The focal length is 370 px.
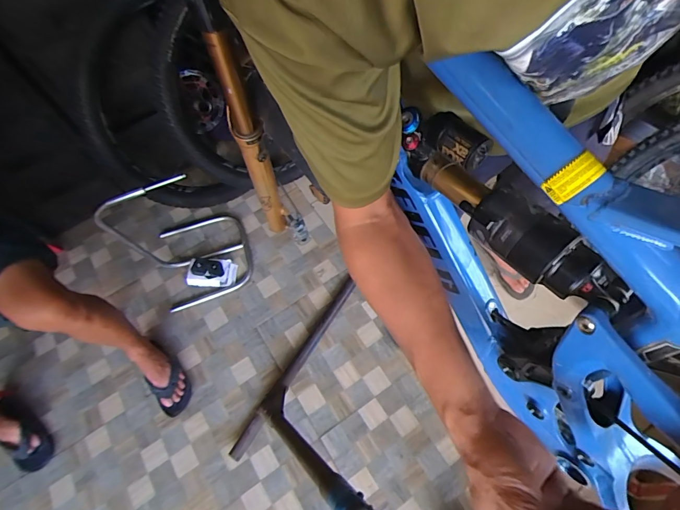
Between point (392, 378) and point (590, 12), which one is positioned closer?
point (590, 12)

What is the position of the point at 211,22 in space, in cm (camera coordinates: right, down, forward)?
(-15.7, -28.4, 45.5)

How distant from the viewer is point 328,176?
327 mm

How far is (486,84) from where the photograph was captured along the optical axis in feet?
0.89

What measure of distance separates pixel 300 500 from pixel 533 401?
2.806 feet

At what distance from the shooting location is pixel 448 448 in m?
1.06

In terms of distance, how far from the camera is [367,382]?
1146 mm

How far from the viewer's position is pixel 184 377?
1.16m

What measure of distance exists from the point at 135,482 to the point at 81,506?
14.9 centimetres

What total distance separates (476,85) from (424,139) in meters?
0.07

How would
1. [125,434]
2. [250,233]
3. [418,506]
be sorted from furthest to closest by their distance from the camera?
[250,233] > [125,434] > [418,506]

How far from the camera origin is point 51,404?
116.5cm

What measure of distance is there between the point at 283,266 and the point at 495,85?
3.655ft

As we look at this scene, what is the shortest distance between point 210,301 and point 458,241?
41.10 inches

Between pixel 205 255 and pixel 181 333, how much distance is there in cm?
28.2

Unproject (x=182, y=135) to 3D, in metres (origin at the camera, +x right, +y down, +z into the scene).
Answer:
(-0.476, -0.360, 1.124)

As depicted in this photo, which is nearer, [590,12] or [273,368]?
[590,12]

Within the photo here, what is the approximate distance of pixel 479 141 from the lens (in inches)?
12.29

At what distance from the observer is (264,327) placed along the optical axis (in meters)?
1.23

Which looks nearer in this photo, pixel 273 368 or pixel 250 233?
pixel 273 368

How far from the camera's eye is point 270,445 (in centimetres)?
108.2

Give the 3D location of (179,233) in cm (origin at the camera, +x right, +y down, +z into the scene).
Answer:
(-60.4, -8.2, 140.1)

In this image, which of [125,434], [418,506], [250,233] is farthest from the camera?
[250,233]
